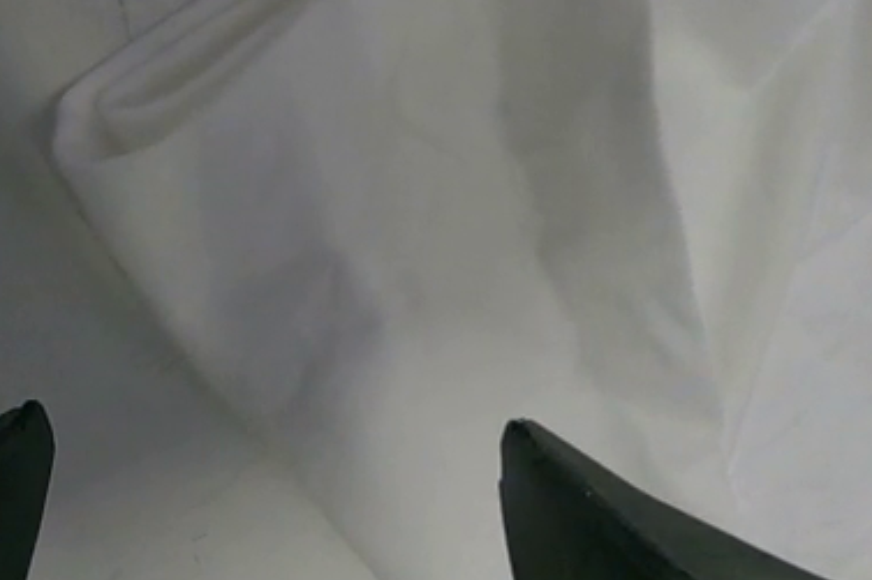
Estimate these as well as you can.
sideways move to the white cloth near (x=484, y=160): 1.6 in to the right.
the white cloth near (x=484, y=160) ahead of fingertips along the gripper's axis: 2.4 in.
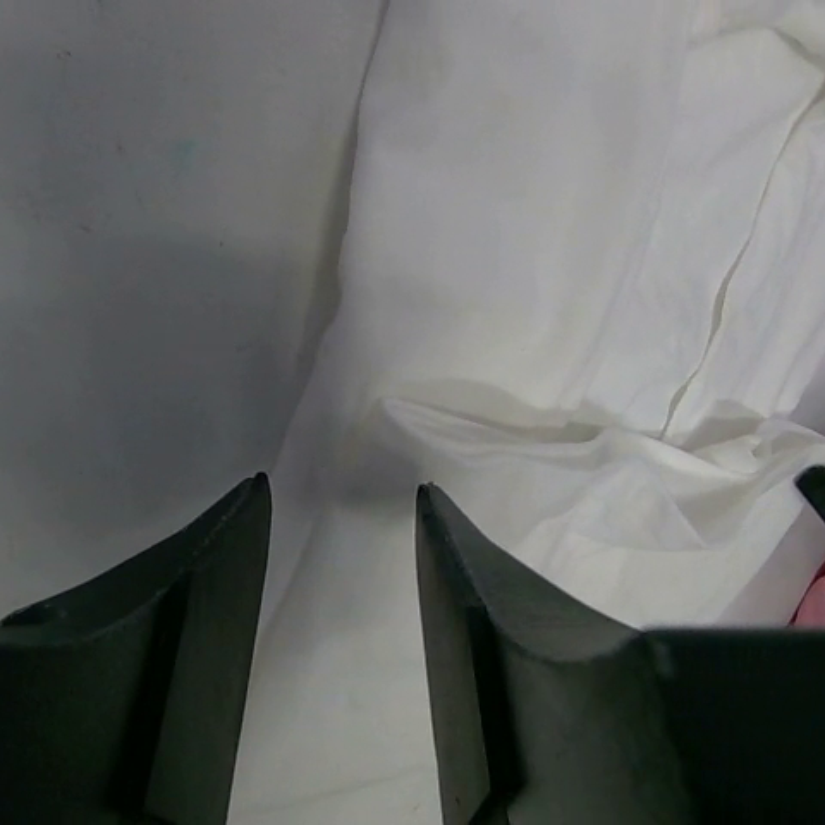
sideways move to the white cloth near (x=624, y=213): 3.0 in to the right.
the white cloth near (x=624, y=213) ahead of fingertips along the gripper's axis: 3.3 in.
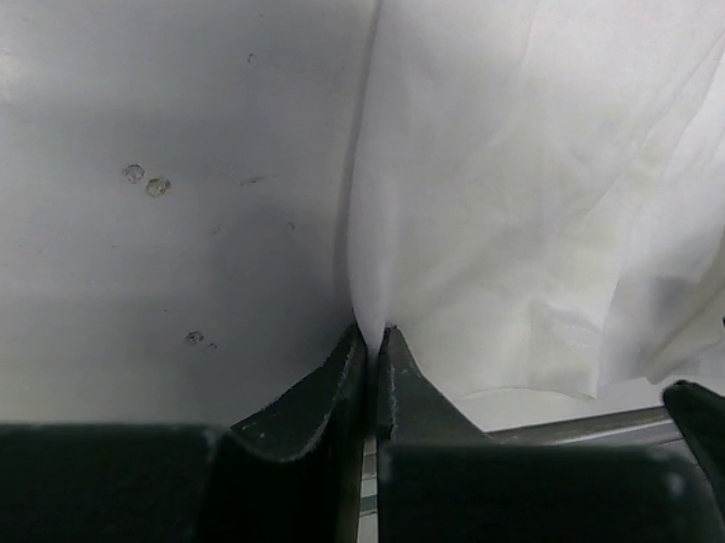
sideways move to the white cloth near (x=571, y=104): 2.0 in to the right.
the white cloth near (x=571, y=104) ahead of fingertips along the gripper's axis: 1.8 in.
